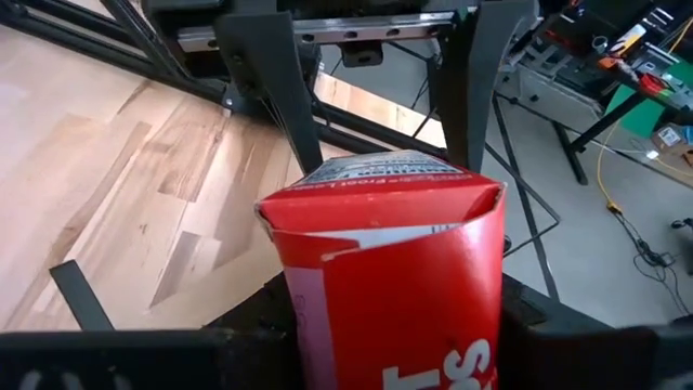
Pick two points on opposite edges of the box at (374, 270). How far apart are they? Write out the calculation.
True size ≈ 4.0 cm
Edges: (285, 270), (501, 270)
Size in the image = 501 − 285 = 216 px
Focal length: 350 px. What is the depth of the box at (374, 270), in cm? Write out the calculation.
Distance from the camera = focal length × true size / size in the image = 350 × 4.0 / 216 = 6.5 cm
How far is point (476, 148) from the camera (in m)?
0.153
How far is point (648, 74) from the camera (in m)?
2.300
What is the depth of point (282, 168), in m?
0.506
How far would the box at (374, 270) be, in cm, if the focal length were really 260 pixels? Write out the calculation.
Distance from the camera = focal length × true size / size in the image = 260 × 4.0 / 216 = 4.8 cm
